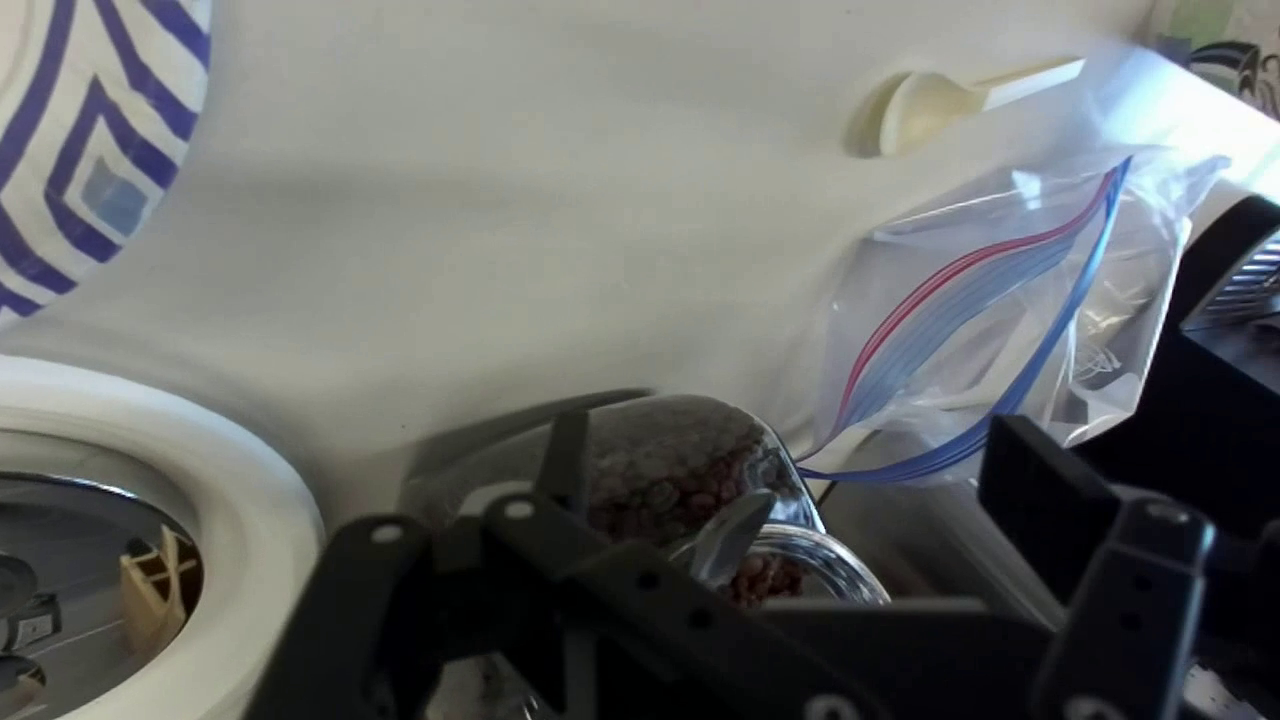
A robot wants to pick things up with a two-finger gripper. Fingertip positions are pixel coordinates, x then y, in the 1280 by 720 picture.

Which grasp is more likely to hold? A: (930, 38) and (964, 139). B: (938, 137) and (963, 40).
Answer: B

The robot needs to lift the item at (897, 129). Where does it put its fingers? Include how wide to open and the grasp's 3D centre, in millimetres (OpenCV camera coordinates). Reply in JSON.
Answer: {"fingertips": [[927, 152], [942, 23]], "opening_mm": 62, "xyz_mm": [122, -114, 311]}

